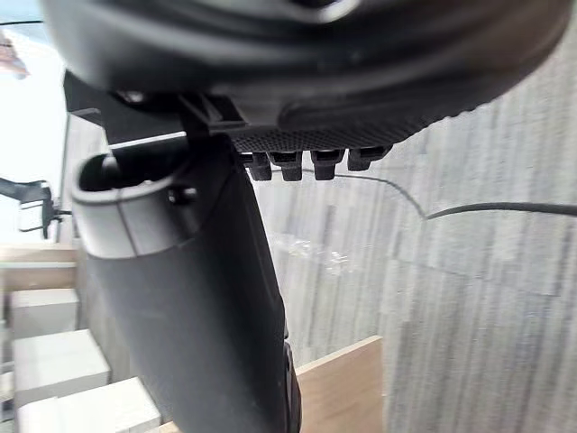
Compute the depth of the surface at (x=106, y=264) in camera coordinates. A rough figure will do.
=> The depth is 5cm.
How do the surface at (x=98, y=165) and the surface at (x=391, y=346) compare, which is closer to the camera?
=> Pretty sure it's the surface at (x=98, y=165).
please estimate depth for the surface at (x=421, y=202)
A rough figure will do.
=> Looks like 64cm.
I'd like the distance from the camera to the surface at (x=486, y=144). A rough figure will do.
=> Its depth is about 56cm.
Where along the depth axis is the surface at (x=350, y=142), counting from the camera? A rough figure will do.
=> The depth is 8cm.
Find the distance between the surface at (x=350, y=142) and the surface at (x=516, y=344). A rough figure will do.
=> Roughly 63cm in a straight line.
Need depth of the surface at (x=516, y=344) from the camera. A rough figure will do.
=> Close to 50cm.
